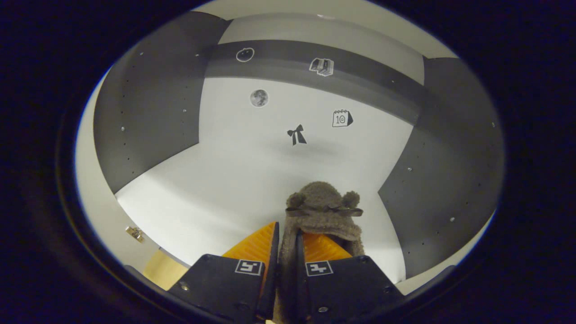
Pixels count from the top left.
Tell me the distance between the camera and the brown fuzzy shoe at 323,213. about 4.7 in
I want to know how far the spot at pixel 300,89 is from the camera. about 9.2 in
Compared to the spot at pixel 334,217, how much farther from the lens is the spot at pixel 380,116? about 4.2 in
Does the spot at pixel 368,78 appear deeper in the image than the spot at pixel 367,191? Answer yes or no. no
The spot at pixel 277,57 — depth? about 8.1 in
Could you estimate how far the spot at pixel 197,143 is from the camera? about 13.2 in
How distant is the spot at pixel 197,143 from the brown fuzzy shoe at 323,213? about 14.6 in
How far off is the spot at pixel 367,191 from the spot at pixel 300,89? about 11.7 in
